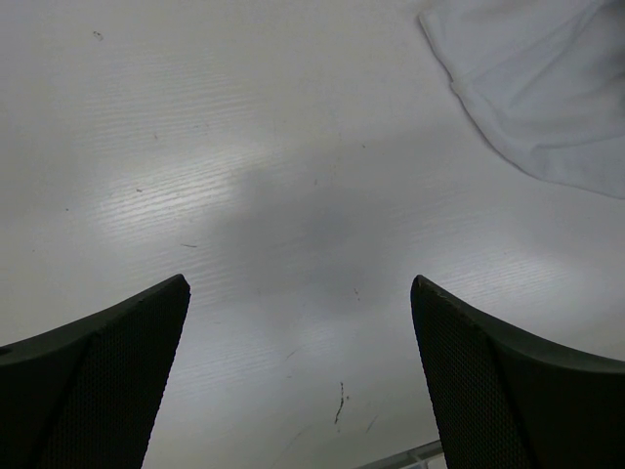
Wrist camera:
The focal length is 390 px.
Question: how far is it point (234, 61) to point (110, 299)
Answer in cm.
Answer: 21.2 centimetres

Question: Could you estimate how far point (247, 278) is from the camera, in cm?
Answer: 32.1 centimetres

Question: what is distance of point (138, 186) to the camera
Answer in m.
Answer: 0.298 metres

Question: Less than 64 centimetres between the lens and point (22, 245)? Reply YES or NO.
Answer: YES

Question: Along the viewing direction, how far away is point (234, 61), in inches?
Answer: 11.7 inches

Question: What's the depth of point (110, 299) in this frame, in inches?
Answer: 12.0 inches

